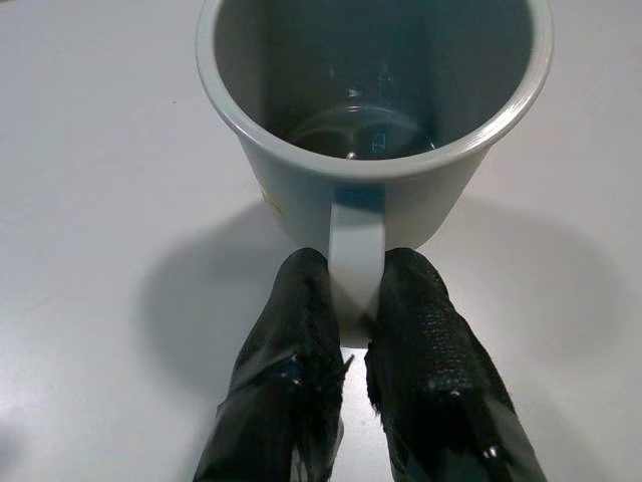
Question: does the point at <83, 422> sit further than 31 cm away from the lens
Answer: no

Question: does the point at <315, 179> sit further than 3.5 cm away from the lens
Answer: yes

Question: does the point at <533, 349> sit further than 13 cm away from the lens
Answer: yes

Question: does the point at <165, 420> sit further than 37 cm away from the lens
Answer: no

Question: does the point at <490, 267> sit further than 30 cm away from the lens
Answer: no

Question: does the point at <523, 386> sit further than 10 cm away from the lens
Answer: yes

